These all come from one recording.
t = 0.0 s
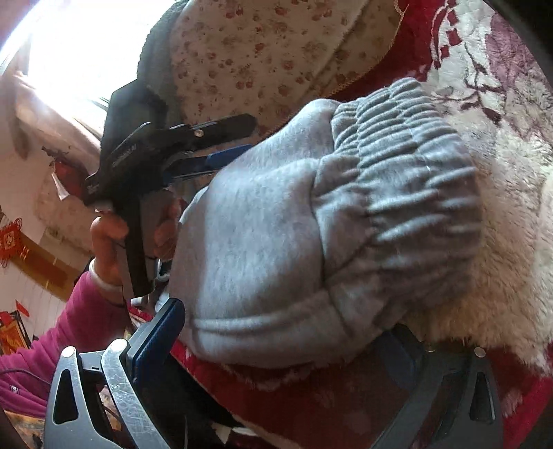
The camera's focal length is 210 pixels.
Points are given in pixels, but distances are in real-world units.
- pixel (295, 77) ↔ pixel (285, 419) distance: 521 mm
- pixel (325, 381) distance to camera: 110 mm
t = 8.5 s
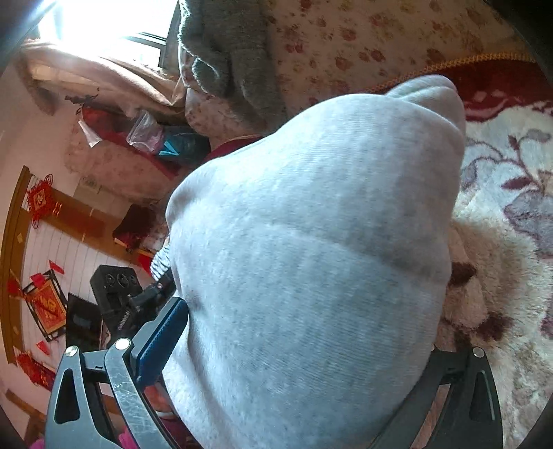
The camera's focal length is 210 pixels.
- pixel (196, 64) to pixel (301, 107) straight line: 343 mm
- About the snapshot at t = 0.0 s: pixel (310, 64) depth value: 315 mm
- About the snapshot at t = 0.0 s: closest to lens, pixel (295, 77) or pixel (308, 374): Pixel (308, 374)
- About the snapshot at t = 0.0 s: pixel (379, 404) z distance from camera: 79 mm
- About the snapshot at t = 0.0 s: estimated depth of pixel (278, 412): 117 mm
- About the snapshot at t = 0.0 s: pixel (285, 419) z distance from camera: 110 mm
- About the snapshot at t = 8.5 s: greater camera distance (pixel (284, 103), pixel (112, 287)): Pixel (284, 103)
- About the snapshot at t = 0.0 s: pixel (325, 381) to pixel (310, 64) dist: 485 mm
